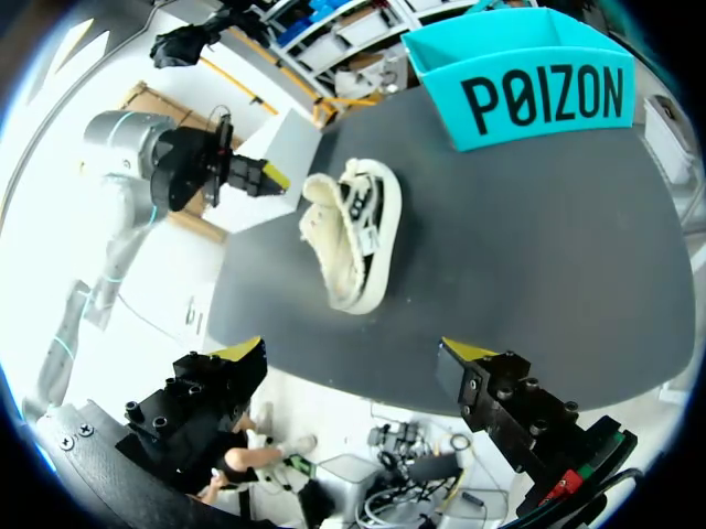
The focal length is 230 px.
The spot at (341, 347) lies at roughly 34 centimeters from the camera.
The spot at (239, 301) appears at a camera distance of 58 centimeters.
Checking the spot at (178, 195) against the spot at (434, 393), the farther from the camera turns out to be the spot at (434, 393).
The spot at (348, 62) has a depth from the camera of 182 centimeters.
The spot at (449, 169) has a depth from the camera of 33 centimeters.
